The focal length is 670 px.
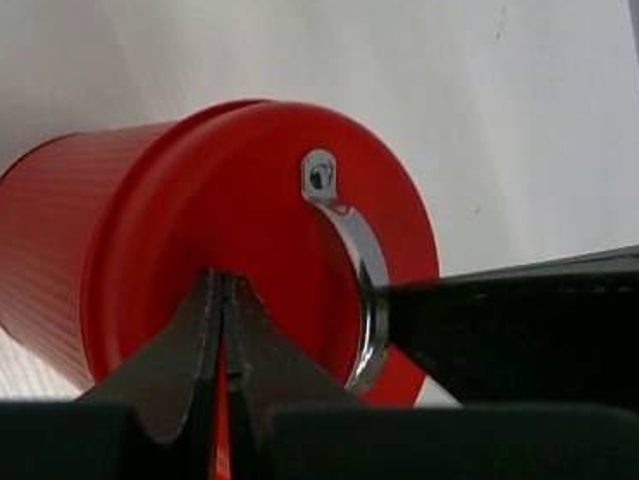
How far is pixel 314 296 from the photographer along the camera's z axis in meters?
0.172

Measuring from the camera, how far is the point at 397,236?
19.2 cm

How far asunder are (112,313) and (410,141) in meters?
0.307

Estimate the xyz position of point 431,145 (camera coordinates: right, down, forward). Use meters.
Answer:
(0.070, -0.061, 0.438)

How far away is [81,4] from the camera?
284mm

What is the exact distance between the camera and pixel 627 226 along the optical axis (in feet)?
1.986

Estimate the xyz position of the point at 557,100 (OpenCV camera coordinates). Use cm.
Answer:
(17.8, -10.6, 52.5)

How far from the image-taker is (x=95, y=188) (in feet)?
0.556

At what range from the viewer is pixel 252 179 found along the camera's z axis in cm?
16.2

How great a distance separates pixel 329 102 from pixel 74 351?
25.2 cm

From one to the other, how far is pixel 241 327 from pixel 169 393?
27 mm

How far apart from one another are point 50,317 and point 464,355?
0.109 meters

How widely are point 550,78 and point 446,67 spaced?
4.55 inches

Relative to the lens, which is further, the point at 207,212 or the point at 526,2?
the point at 526,2

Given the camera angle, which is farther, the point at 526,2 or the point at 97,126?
the point at 526,2

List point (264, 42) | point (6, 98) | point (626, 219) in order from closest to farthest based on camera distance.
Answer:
point (6, 98), point (264, 42), point (626, 219)

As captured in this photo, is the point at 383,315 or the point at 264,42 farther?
the point at 264,42

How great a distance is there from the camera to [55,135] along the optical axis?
0.926 ft

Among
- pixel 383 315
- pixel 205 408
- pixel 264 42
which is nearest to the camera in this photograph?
pixel 205 408

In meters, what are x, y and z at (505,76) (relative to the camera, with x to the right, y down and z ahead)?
(0.129, -0.115, 0.482)

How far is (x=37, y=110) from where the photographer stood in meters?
0.276

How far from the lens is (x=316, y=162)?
0.562 ft

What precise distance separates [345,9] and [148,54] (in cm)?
13.0
